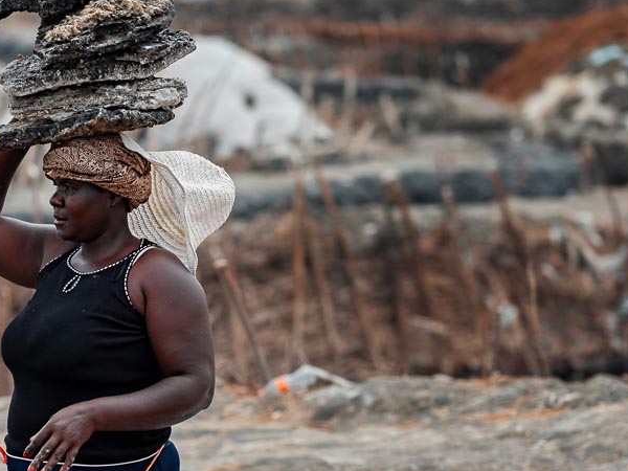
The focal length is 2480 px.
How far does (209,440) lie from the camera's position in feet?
35.6

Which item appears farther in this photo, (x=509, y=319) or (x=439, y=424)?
(x=509, y=319)

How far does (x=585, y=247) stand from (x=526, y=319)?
2362 mm

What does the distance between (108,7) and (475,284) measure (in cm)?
1300

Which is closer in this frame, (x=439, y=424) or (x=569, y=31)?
(x=439, y=424)

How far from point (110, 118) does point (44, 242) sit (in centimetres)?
49

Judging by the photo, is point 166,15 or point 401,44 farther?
point 401,44

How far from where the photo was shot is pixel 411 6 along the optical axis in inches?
1547

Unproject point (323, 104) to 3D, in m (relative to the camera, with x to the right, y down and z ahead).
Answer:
(0.11, -1.40, 26.42)

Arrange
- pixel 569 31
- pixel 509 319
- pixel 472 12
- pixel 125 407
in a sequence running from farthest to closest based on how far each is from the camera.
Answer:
1. pixel 472 12
2. pixel 569 31
3. pixel 509 319
4. pixel 125 407

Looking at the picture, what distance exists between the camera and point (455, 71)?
107ft

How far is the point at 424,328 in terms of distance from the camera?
60.7 feet

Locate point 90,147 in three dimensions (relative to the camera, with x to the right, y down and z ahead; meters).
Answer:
(-0.43, -0.17, 4.81)

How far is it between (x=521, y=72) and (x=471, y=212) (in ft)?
33.5

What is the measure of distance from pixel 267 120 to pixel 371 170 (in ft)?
6.17

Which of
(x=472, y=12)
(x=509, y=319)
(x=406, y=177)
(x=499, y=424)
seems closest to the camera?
(x=499, y=424)

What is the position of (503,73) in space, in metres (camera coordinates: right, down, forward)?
(2.32, -1.97, 30.23)

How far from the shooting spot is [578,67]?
2597 cm

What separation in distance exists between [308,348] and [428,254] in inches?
60.7

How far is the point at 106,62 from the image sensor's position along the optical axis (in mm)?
5024

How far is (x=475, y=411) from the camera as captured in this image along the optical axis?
11.2m

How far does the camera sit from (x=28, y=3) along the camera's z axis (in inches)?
199

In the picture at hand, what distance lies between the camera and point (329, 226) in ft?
62.2
